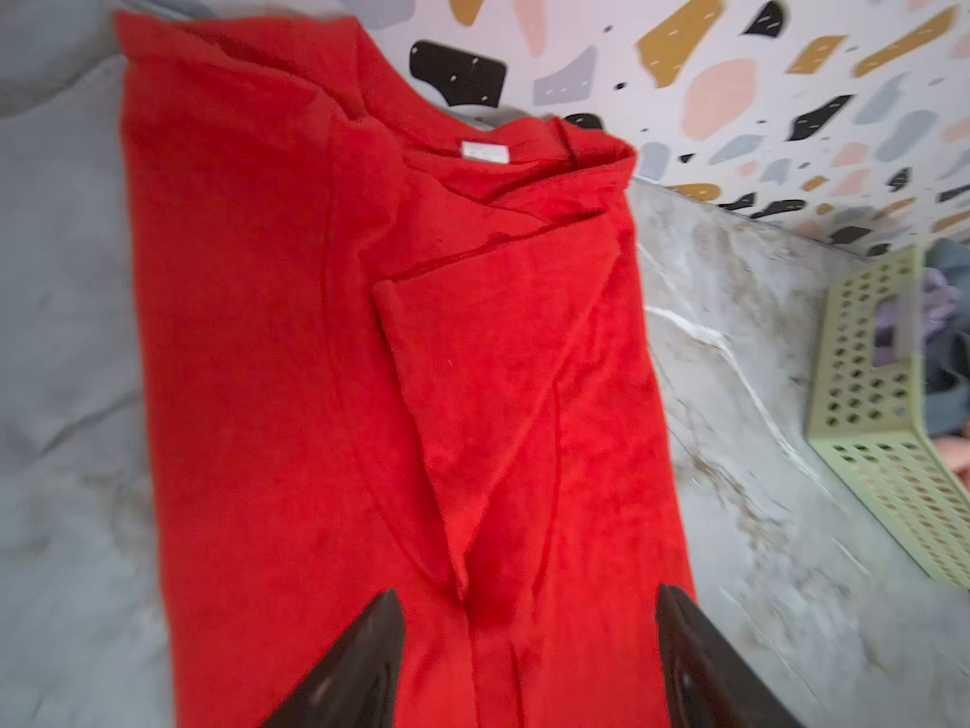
To get the red cloth at (407, 415) over to the pale green lattice basket at (864, 428), would it have to move closer to the camera or farther from the camera? -> farther
From the camera's view, to reach the pale green lattice basket at (864, 428), which way must the red cloth at (407, 415) travel horizontally? -> right
